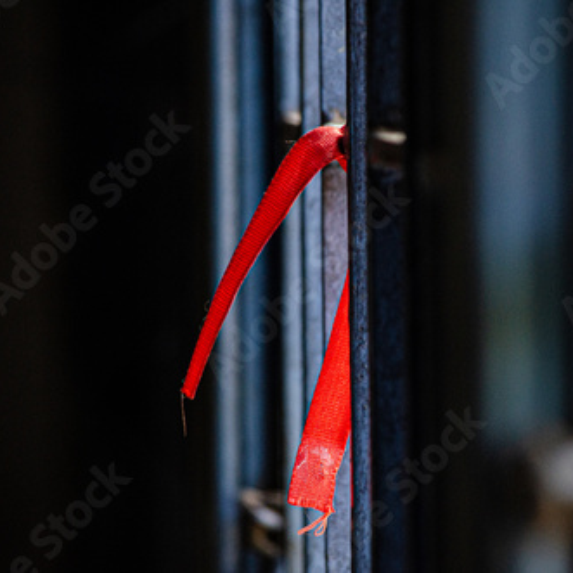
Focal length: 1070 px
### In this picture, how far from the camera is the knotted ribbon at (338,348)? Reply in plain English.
The distance from the camera to the knotted ribbon at (338,348) is 0.278 m.

